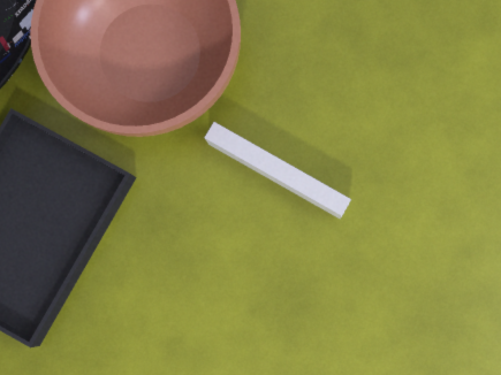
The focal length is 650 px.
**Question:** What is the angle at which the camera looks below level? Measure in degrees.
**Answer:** ~79 degrees.

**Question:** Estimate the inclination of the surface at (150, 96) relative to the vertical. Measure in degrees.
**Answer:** ~89 degrees.

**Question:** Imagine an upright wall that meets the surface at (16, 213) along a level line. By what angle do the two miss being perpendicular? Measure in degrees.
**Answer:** ~0 degrees.

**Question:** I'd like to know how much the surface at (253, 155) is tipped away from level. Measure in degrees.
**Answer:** ~1 degree.

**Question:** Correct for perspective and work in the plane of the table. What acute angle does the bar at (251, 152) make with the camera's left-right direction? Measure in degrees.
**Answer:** ~30 degrees.

